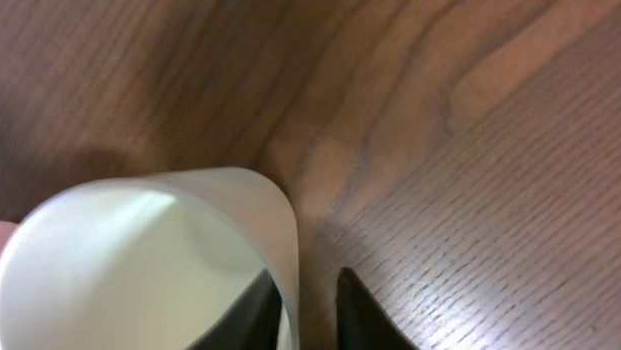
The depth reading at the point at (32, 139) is 6.5 inches.
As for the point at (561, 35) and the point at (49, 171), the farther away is the point at (49, 171).
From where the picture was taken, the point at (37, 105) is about 6.3 inches away.
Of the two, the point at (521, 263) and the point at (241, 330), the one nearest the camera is the point at (241, 330).
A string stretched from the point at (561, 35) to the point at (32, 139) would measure 9.8 inches.
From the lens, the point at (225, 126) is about 6.0 inches away.
